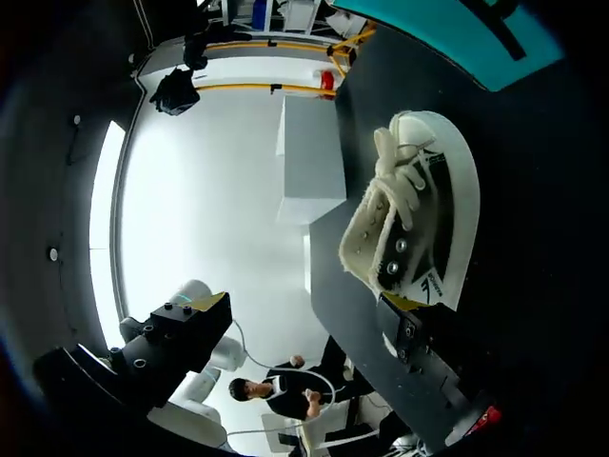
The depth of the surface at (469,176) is 0.125 m.
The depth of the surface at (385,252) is 0.142 m.
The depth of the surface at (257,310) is 1.604 m.
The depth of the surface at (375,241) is 0.203 m.
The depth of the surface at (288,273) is 1.669 m.
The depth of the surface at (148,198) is 1.473 m.
